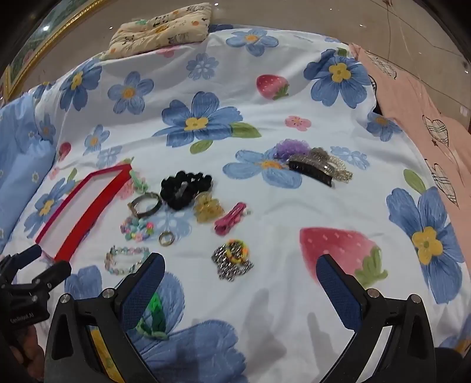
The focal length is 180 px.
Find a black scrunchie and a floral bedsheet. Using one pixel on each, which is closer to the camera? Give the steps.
Black scrunchie: pixel (197, 184), depth ≈ 27.8 cm
Floral bedsheet: pixel (211, 107), depth ≈ 54.5 cm
Compare the depths: 27.8 < 54.5
Closer to the camera: black scrunchie
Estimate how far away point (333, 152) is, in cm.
38.5
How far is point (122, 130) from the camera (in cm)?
52.4
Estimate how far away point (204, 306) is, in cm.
15.0
